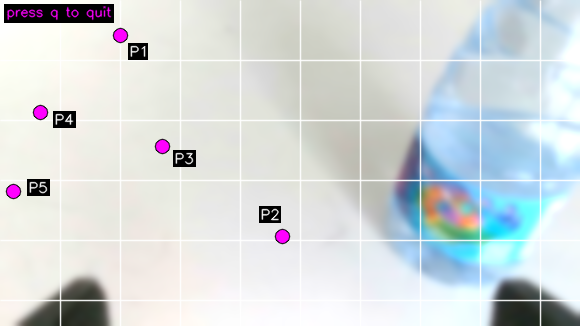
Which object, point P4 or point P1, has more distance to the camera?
point P1
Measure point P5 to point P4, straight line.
about 5.6 centimetres
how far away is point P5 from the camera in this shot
about 28.2 centimetres
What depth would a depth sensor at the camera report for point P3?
about 32.2 centimetres
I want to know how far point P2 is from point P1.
about 17.5 centimetres
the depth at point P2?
about 29.6 centimetres
